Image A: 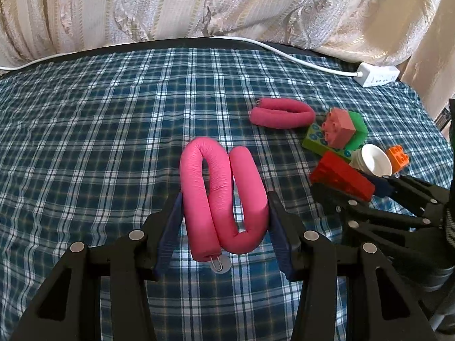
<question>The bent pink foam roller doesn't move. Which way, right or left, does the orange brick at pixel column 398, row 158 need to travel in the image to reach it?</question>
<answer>Left</answer>
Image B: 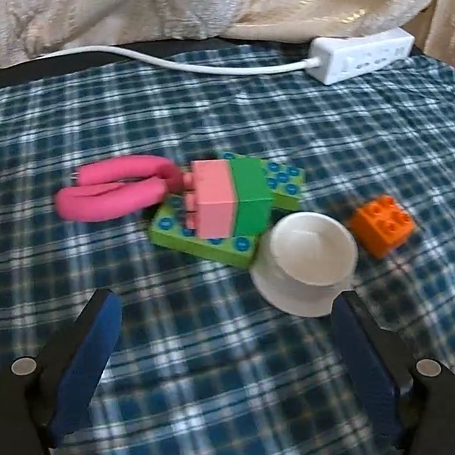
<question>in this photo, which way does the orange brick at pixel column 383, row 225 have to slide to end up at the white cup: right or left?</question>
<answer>Left</answer>
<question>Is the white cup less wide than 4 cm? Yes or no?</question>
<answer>No</answer>
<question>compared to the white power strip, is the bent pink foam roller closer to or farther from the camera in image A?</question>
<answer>Closer</answer>
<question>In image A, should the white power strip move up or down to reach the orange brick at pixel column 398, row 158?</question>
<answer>Down</answer>
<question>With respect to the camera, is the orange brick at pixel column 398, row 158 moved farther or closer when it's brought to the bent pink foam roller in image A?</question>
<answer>Closer</answer>
